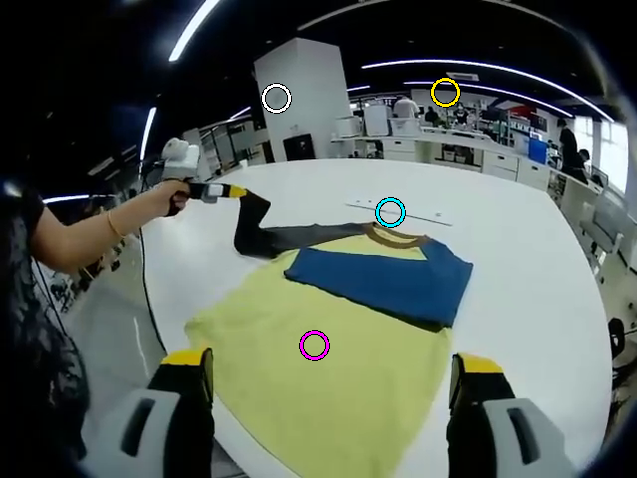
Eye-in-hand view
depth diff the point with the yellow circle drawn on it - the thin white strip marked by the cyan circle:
3.217 metres
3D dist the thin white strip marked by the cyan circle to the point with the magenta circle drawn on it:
0.387 metres
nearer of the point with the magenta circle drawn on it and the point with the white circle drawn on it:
the point with the magenta circle drawn on it
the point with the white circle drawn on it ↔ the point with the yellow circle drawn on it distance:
4.630 metres
